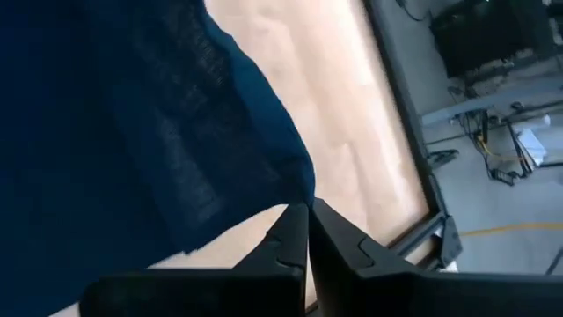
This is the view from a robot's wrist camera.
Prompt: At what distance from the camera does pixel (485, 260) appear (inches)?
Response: ~86.7in.

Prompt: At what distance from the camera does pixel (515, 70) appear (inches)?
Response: ~81.7in.

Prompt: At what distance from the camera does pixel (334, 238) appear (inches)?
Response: ~2.8in.

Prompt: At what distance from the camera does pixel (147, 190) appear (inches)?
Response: ~8.7in.

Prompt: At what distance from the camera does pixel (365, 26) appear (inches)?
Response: ~17.3in.

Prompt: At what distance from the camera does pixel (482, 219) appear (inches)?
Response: ~88.4in.

